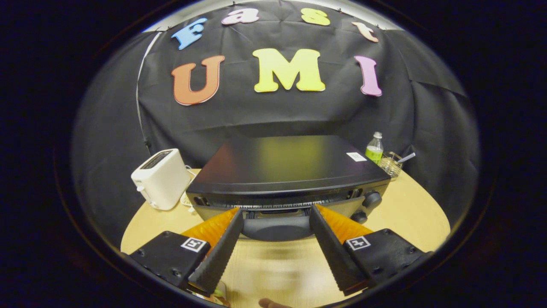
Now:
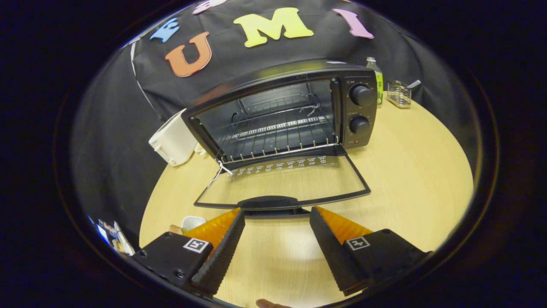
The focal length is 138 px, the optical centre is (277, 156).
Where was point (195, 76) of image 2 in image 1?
[193, 109]
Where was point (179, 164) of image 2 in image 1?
[162, 209]
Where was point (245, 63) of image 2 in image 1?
[249, 109]
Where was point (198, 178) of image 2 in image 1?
hidden
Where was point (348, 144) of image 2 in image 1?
hidden
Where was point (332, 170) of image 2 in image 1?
hidden
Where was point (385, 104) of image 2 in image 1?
hidden
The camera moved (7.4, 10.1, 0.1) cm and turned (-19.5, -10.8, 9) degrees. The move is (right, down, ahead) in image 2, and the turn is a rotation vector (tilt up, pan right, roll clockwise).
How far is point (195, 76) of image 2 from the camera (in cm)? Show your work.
Match in image 1: (193, 109)
Lens distortion: too large to triangulate
Depth by eye ≈ 50.6 cm
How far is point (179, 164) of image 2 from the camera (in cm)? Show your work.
Match in image 1: (162, 209)
Lens distortion: too large to triangulate
Depth by eye ≈ 41.8 cm
